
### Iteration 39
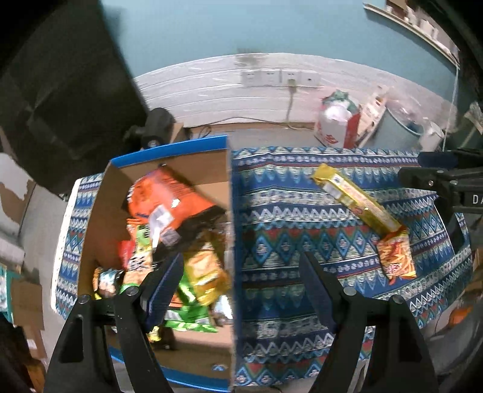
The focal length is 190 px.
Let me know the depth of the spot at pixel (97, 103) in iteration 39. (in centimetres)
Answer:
46.1

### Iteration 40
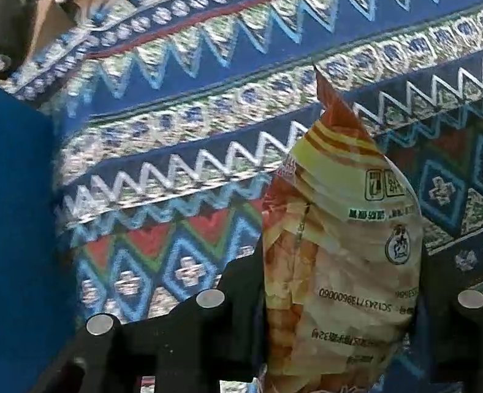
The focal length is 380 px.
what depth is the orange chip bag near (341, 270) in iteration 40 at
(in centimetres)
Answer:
8.0
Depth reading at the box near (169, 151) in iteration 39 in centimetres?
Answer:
26.2
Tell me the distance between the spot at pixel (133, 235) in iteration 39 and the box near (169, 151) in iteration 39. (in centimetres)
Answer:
14.5
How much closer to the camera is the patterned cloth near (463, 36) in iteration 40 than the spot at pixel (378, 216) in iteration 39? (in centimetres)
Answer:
6.8
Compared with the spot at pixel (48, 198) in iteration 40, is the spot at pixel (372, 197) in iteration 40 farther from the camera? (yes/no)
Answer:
No.
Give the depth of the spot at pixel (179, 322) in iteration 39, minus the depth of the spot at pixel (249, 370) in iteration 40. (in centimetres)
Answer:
13.4
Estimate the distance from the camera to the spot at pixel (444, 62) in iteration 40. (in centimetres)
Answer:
19.0
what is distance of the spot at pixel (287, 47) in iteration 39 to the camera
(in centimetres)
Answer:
52.4
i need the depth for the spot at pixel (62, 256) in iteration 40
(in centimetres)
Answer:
22.9
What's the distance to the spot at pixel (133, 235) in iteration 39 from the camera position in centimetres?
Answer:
25.4
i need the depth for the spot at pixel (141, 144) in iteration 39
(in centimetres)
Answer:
76.4
